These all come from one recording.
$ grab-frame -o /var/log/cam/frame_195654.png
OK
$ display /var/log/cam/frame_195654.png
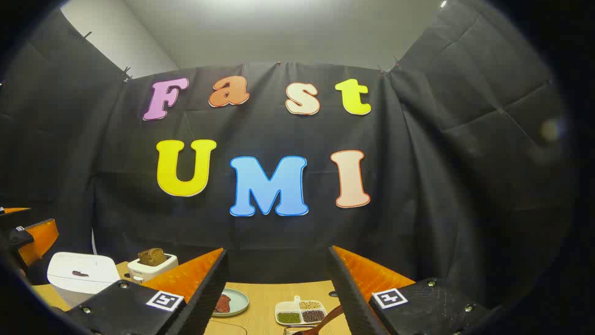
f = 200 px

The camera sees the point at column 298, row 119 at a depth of 1.001 m.
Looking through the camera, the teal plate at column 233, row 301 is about 0.511 m away.
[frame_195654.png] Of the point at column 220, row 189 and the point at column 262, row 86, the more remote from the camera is the point at column 262, row 86.
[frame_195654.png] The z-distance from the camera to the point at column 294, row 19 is 1.760 m.
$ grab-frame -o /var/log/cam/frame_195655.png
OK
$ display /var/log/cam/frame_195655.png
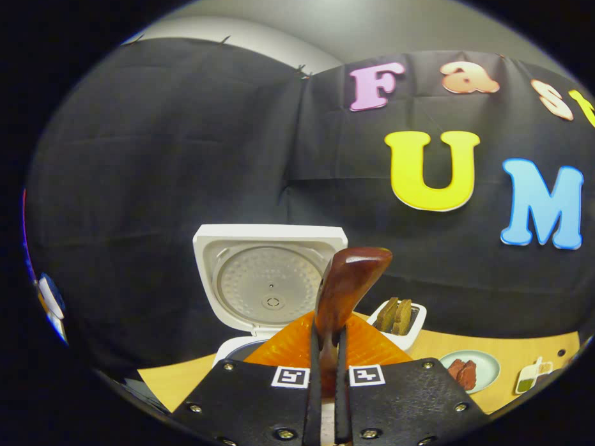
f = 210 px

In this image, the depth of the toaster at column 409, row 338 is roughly 0.294 m.
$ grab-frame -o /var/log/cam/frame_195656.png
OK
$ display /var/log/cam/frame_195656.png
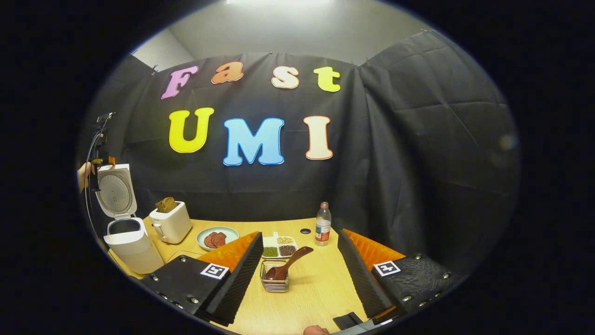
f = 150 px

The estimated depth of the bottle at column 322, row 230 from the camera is 0.531 m.
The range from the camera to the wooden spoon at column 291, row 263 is 0.307 m.
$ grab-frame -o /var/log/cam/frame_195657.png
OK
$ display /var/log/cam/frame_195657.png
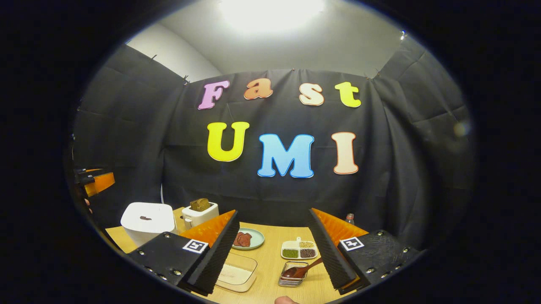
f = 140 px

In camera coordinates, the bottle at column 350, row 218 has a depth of 0.416 m.
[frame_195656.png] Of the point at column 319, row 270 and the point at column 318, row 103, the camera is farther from the point at column 318, row 103.
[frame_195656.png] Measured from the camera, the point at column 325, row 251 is 0.511 m away.
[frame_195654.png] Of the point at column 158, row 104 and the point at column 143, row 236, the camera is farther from the point at column 158, row 104.
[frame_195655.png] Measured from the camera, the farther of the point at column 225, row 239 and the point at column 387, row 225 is the point at column 387, row 225.
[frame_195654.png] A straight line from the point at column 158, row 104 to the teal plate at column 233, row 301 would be 1.230 m long.
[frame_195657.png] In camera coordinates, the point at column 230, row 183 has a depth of 0.865 m.
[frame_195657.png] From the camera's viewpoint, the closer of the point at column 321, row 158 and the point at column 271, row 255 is the point at column 271, row 255.
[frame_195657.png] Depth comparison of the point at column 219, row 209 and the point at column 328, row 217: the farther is the point at column 219, row 209.
